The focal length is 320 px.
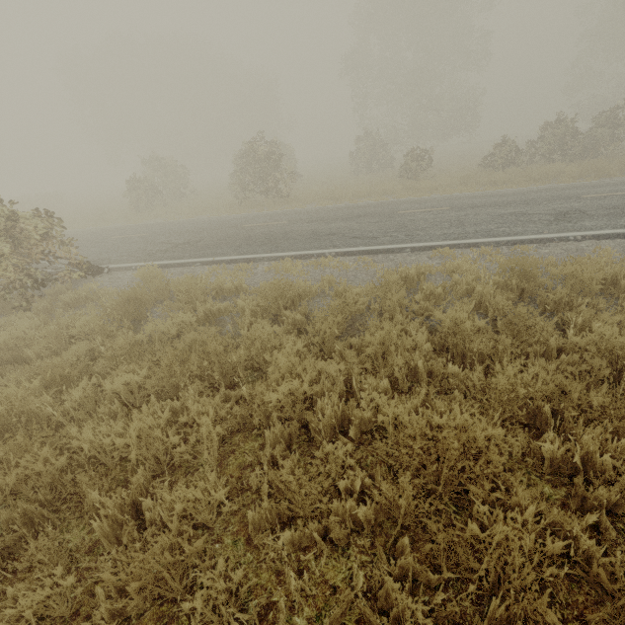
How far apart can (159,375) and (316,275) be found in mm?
4190

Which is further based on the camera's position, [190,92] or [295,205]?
[190,92]

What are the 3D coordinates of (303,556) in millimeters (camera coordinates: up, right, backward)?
(-1920, -70, -2483)

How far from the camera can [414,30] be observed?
28.8 metres

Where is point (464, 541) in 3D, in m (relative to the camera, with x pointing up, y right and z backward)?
(-1.78, 1.18, -2.45)

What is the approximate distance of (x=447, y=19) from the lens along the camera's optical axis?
2927 cm

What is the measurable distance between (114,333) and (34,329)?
1.68 m

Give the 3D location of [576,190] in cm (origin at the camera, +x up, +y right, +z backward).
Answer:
(441, 951, -1142)

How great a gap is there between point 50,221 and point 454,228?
35.0ft

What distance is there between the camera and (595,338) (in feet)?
12.8

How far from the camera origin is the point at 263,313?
602 centimetres

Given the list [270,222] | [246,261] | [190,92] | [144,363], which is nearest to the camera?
[144,363]

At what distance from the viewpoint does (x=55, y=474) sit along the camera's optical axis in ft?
10.0

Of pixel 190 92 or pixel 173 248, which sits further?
pixel 190 92

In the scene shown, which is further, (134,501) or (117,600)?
(134,501)

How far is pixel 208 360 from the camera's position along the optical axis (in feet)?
14.6

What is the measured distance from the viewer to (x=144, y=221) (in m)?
18.2

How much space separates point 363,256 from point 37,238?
7.85 meters

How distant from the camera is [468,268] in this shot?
652 centimetres

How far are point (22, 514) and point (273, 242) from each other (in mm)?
8151

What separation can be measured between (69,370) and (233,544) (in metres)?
3.34

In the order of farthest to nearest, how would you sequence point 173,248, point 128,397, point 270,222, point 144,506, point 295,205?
point 295,205
point 270,222
point 173,248
point 128,397
point 144,506
